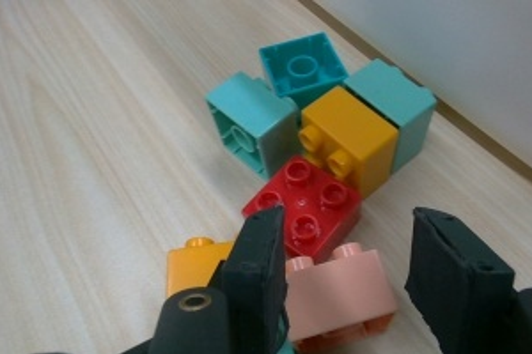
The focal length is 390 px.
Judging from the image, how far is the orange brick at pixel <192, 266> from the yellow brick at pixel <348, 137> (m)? About 0.067m, straight-line.
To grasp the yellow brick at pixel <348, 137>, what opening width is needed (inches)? My estimate is 1.1in.
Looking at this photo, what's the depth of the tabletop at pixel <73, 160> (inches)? The camera is 6.9in from the tabletop at pixel <73, 160>.
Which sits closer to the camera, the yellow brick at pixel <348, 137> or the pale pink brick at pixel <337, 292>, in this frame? The pale pink brick is nearer.
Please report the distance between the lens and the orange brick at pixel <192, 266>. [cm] Approximately 11.2cm.
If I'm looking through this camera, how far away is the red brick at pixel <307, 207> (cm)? Estimated at 13.5cm.
